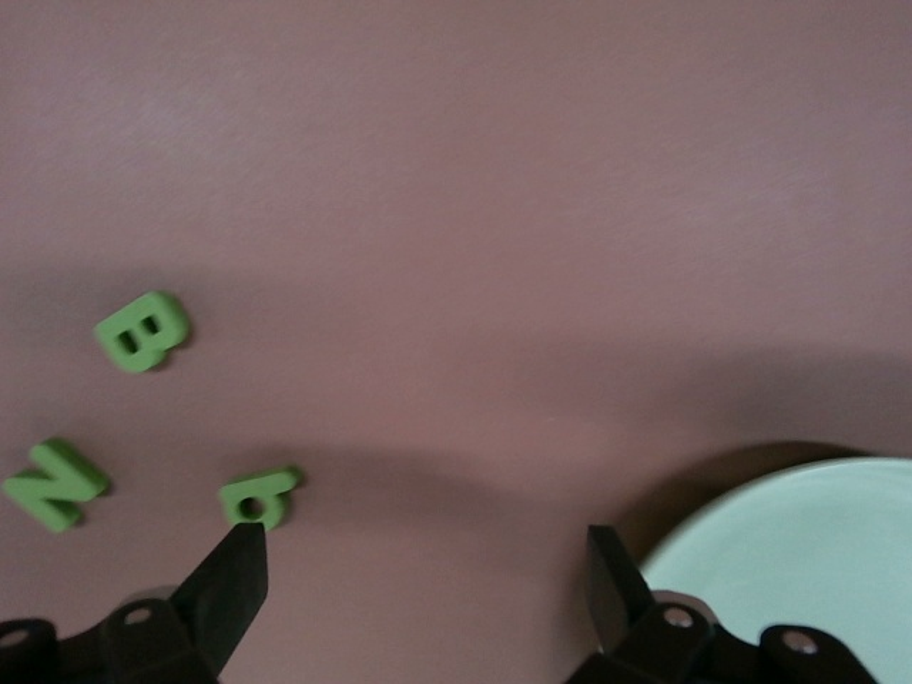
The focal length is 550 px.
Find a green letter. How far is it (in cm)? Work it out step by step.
Pixel: (137, 335)
Opposite edges: (109, 356), (181, 308)
Apparent size = sqrt((181 - 109)**2 + (356 - 308)**2) = 87 px
True size ~ 3.5 cm
Depth = focal length * true size / apparent size = 550 * 3.5 / 87 = 22.1 cm
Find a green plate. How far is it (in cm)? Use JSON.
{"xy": [808, 545], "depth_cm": 23.0}
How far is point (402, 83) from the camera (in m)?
0.207
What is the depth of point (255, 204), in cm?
21.5
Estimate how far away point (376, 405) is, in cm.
22.8
